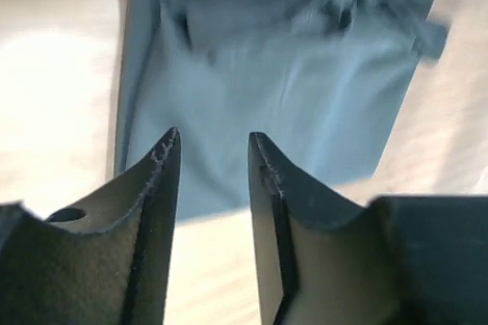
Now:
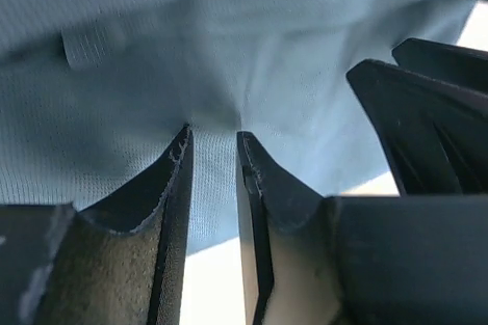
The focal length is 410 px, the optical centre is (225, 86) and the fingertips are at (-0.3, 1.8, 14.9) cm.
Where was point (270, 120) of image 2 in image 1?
[291, 123]
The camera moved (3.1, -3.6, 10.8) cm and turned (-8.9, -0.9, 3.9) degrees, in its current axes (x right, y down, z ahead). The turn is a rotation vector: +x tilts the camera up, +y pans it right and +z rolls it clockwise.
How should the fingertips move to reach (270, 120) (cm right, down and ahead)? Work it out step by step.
In image 1: (291, 123)
Lens distortion: small
Without the rotation = (291, 123) rotated by (8.9, 0.9, -3.9) degrees = (298, 54)
Disparity in y = 54 - 120 = -66 px
Pixels from centre = 54 - 86 = -32 px
Depth = (focal length * move down - pixels from centre * move ahead) / disparity = (410 * (-3.6) - (-32) * 10.8) / (-66) = (-1476 - (-345.6)) / (-66) = -1130.4 / (-66) = 17.1 cm
Right of the camera = (x - centre x) * depth / focal length = (270 - 225) * 17.1 / 410 = 1.9 cm
Down from the camera = (y - centre y) * depth / focal length = (120 - 86) * 17.1 / 410 = 1.4 cm
From the fingertips = (right, down, depth) - fingertips = (1.9, 1.4, 17.1) - (-0.3, 1.8, 14.9) = (2.2, -0.4, 2.2) cm
Between the fingers? no
